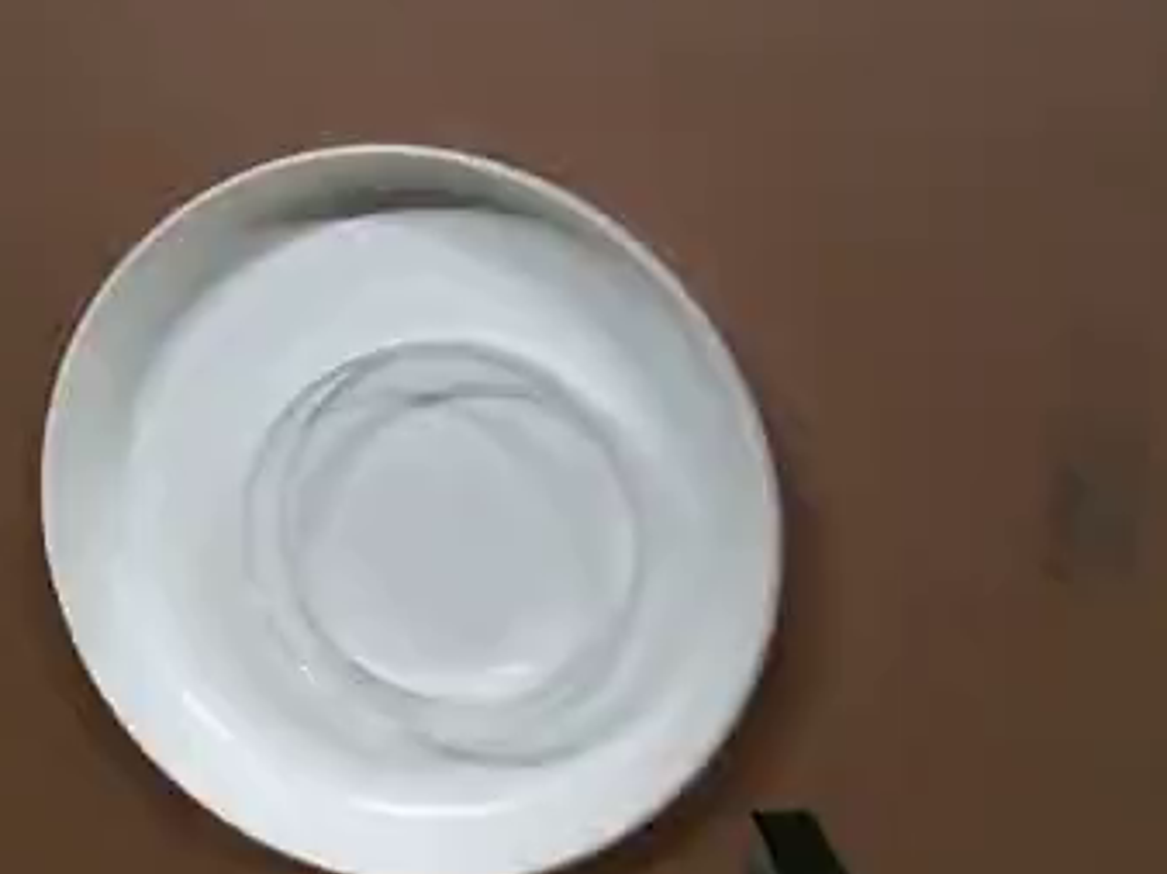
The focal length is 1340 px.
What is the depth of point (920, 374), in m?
0.304
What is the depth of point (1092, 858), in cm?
31.1
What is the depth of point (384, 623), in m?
0.344
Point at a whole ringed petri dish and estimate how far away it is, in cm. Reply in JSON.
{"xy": [412, 513], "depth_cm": 33.8}
